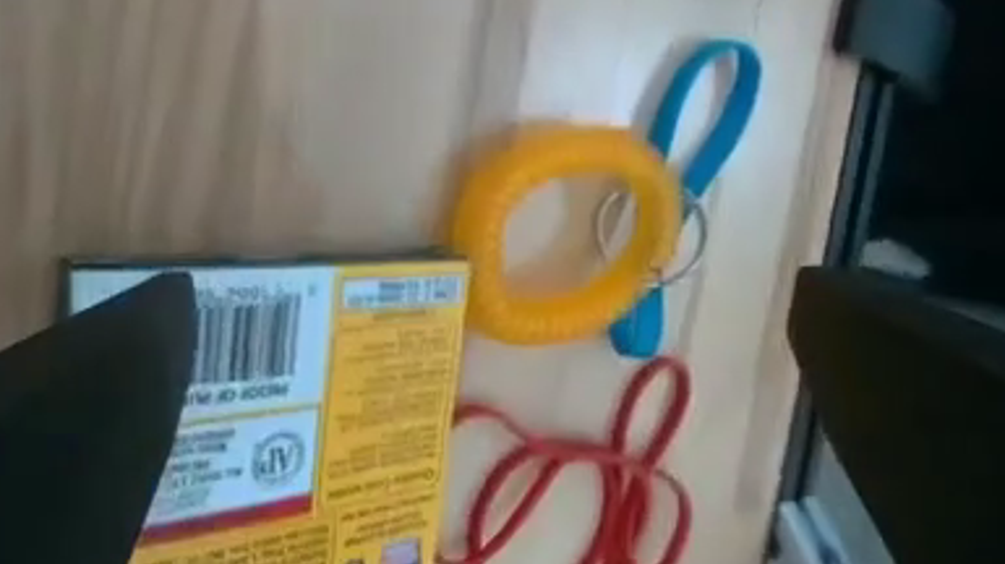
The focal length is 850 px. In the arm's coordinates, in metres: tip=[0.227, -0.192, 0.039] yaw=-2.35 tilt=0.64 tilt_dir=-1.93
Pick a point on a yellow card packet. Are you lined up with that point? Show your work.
Yellow card packet: at (285, 439)
Going straight down, the gripper lands at: (351, 251)
Offset right in the picture: about -0.014 m
Offset up in the picture: about -0.030 m
Picture right, in the arm's axes = (cos(yaw), sin(yaw)) = (cos(-2.35), sin(-2.35)) = (-0.703, -0.711)
Picture up, in the arm's axes = (-sin(yaw), cos(yaw)) = (0.711, -0.703)
Move = offset right * picture right + offset up * picture up = -0.014 * (-0.703, -0.711) + (-0.030) * (0.711, -0.703) = (-0.011, 0.031) m
New position = tip + move = (0.227, -0.192) + (-0.011, 0.031) = (0.216, -0.161) m
Length of the move = sqrt((-0.011)^2 + 0.031^2) = 0.033 m
Lined up (within 0.02 m)? 0.033 >= 0.02, so no
